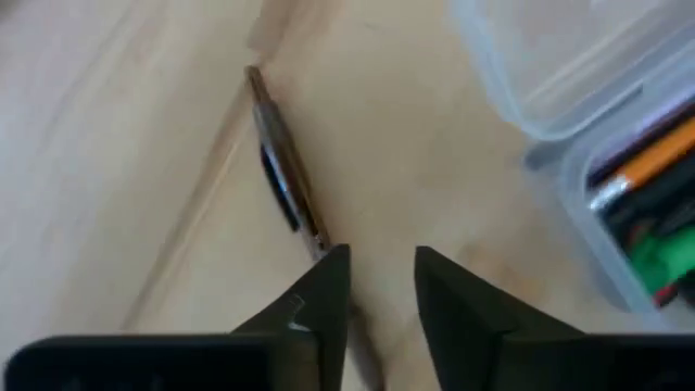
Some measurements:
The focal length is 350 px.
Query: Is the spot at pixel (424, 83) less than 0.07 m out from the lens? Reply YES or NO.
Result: NO
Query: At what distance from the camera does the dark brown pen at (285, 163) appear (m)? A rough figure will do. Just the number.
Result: 0.13
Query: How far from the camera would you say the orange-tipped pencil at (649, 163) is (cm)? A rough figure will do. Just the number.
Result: 13
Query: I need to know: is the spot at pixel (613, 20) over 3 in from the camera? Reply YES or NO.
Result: YES
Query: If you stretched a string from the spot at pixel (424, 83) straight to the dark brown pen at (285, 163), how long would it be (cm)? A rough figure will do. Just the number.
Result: 6
